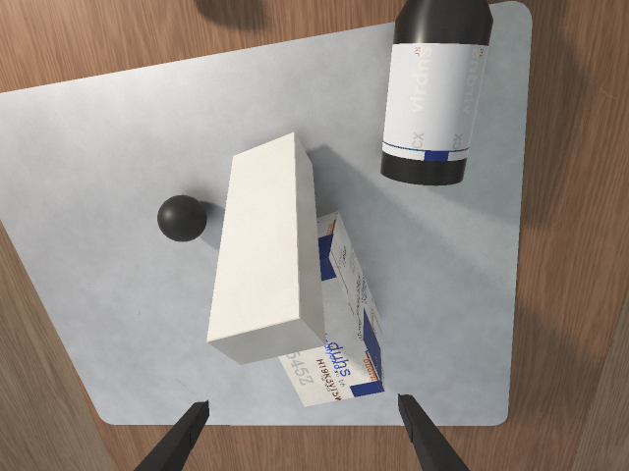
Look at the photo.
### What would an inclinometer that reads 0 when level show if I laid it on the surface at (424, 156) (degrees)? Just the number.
8

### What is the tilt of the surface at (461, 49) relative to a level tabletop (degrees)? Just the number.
17

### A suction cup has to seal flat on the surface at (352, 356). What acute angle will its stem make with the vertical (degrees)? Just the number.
0

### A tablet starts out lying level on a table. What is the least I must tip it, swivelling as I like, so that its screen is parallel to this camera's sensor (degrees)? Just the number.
25

